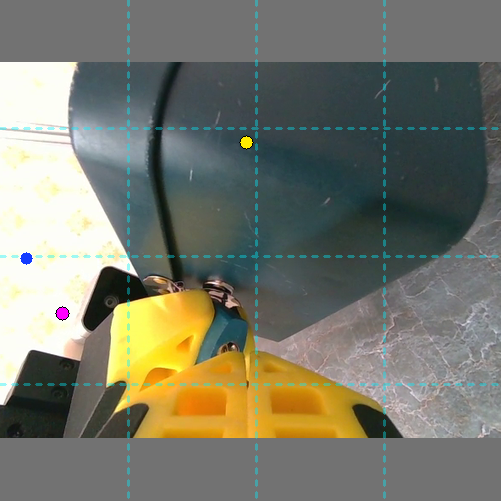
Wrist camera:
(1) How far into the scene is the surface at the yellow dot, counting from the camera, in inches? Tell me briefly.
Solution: It's about 2.7 inches away.
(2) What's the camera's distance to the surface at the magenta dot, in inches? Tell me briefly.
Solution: Its depth is about 25.8 inches.
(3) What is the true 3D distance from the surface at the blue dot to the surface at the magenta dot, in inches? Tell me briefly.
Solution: Roughly 5.1 inches in a straight line.
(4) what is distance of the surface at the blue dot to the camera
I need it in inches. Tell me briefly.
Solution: Approximately 25.7 inches.
